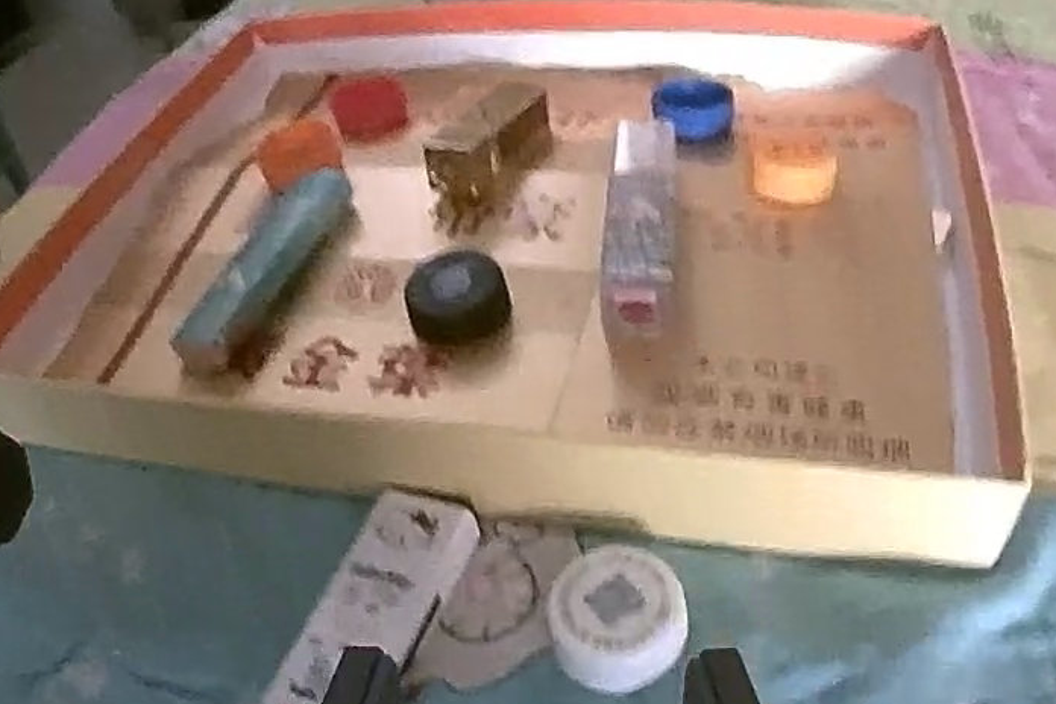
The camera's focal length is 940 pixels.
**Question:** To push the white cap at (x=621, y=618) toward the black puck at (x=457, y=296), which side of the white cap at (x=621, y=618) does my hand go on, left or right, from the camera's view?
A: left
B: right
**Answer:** B

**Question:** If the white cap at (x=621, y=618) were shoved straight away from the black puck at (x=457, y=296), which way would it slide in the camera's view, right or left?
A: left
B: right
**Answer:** B

